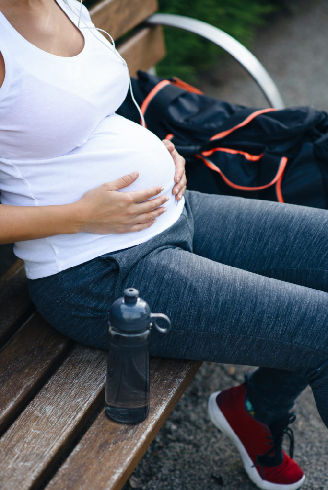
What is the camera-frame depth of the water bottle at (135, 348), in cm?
170.3
